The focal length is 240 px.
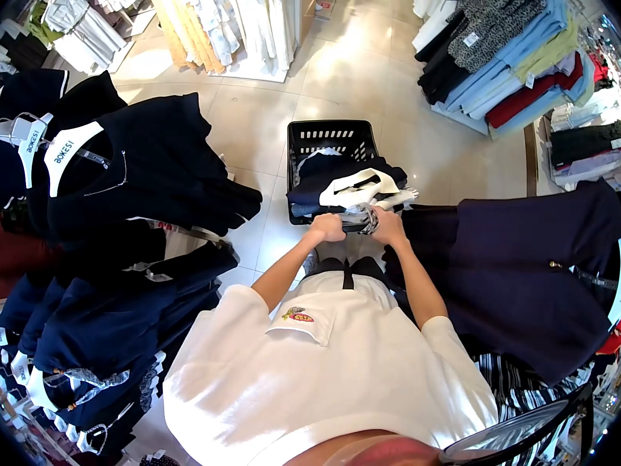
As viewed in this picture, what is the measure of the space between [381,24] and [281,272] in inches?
82.65

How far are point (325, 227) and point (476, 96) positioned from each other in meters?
1.479

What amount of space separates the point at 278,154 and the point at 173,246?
915 millimetres

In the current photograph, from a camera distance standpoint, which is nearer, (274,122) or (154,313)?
(154,313)

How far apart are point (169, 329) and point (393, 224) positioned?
2.751 feet

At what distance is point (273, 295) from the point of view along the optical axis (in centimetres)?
44.8

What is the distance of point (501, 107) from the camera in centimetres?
112.3

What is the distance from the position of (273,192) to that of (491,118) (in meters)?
1.725

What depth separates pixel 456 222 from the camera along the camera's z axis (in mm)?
702

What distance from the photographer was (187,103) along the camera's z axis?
1.086ft

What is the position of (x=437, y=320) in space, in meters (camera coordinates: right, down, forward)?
(0.229, 0.162, 0.368)

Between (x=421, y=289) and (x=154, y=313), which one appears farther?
(x=154, y=313)

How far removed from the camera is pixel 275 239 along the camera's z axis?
1367mm

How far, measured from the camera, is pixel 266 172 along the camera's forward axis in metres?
1.422

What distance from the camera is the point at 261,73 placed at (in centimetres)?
134.4

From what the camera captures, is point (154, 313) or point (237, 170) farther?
point (237, 170)

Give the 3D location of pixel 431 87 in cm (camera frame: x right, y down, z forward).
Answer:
(80.4, -94.2, 119.9)

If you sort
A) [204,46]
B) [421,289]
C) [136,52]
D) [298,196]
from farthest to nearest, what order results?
[136,52] > [204,46] > [298,196] > [421,289]

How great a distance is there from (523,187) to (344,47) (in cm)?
200.9

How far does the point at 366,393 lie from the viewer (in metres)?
0.195

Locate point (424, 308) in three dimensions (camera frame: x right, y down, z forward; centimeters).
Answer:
(22.5, 15.2, 41.7)

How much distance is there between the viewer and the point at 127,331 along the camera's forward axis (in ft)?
1.432

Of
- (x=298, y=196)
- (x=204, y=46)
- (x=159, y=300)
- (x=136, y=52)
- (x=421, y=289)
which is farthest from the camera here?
(x=136, y=52)
